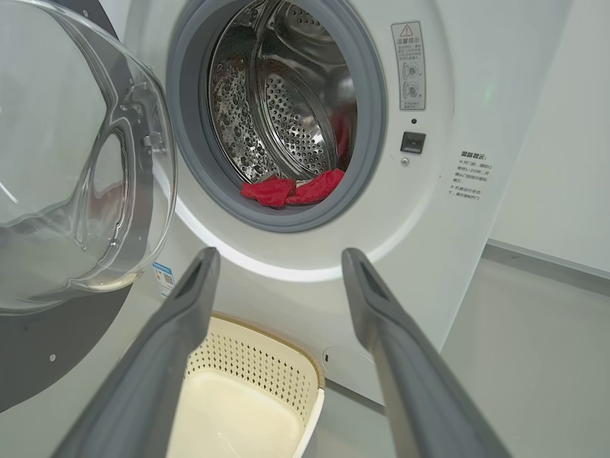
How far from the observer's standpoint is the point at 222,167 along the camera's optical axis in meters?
0.517

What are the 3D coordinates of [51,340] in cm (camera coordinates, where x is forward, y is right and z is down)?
(25.8, -23.5, 10.4)

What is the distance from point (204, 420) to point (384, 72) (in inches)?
21.84

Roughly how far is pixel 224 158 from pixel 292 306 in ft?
0.899

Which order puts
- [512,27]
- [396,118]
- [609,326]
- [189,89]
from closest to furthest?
[512,27] < [396,118] < [189,89] < [609,326]

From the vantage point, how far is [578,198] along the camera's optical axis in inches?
29.87

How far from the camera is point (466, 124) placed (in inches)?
11.38

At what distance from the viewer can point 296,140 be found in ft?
2.381

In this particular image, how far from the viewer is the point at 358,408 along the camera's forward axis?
53.7 cm

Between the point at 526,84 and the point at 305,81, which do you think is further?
the point at 305,81

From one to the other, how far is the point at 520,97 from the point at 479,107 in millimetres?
29

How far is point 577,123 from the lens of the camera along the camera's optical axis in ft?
2.285

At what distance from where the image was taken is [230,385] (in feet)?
1.777

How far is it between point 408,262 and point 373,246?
44 mm

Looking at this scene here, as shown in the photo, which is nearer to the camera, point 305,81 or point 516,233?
point 305,81

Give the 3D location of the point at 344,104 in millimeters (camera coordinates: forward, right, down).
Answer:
(650, 81, -254)

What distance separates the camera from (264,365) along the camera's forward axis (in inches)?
20.25

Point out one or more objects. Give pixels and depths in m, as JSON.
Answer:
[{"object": "basket", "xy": [306, 382], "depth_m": 0.469}, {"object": "wall", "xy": [592, 127], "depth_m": 0.690}, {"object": "machine", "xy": [433, 254], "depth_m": 0.358}]
